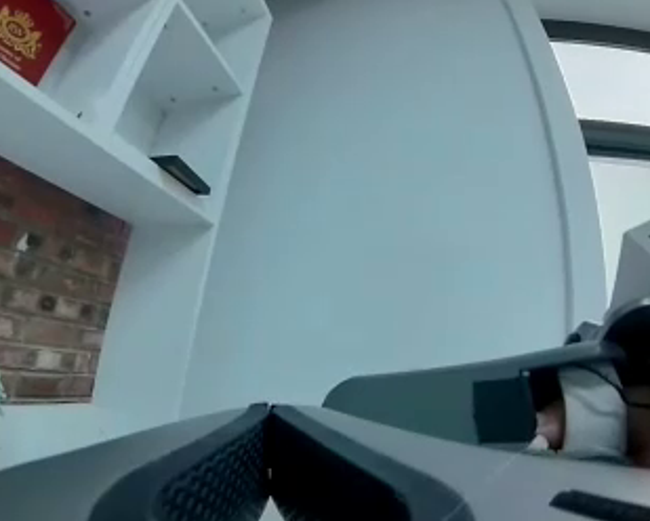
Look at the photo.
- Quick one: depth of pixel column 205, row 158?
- It's about 25.7 in away.
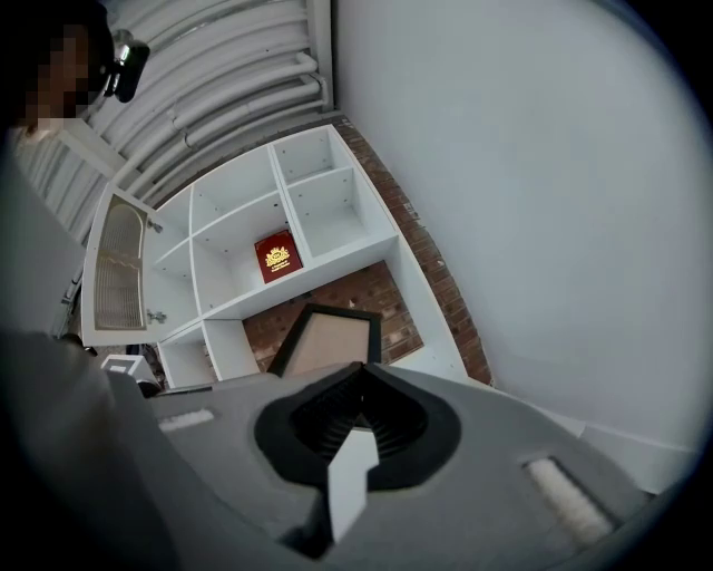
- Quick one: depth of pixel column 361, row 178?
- It's about 22.6 in away.
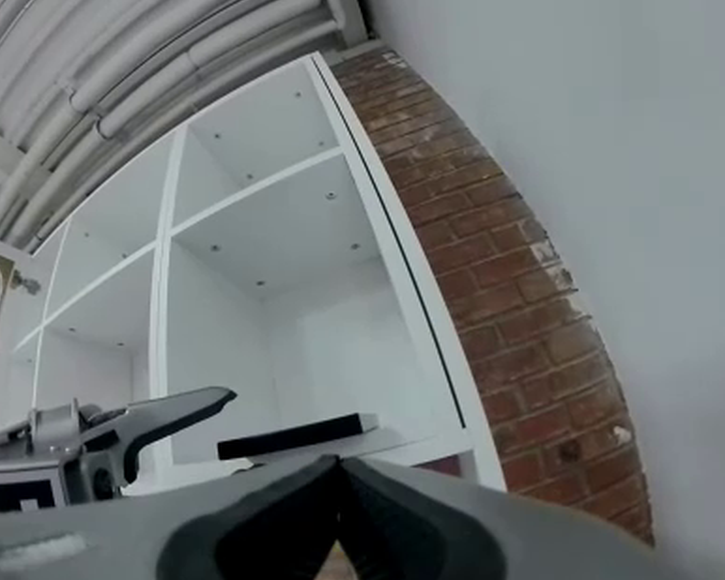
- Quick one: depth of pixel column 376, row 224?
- It's about 10.9 in away.
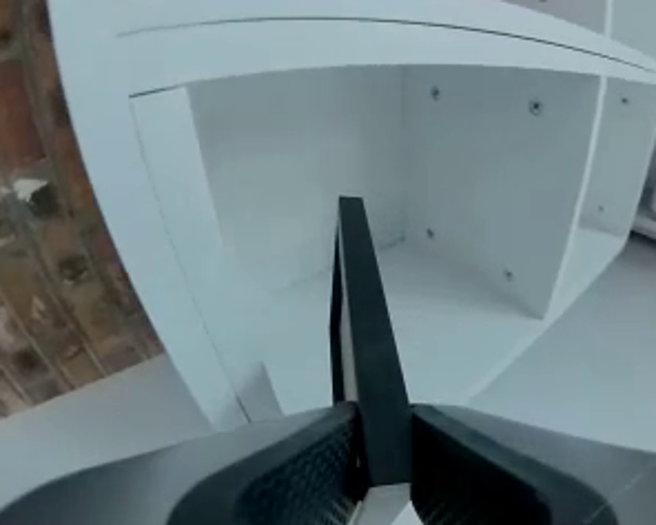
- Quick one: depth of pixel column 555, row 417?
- It's about 21.8 in away.
